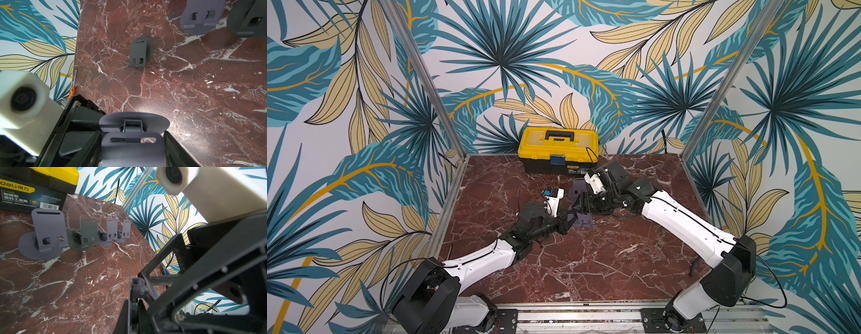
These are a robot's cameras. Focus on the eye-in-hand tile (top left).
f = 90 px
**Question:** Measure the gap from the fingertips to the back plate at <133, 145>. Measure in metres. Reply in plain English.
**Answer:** It measures 0.012 meters.

